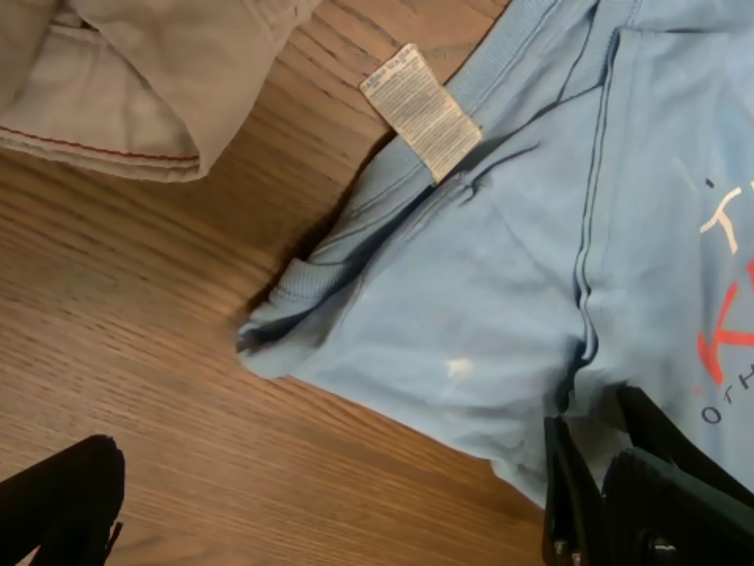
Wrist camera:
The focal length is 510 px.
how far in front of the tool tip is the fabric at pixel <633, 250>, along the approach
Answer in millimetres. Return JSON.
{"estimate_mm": 155}
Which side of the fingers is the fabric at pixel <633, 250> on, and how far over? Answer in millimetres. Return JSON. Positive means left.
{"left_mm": -128}
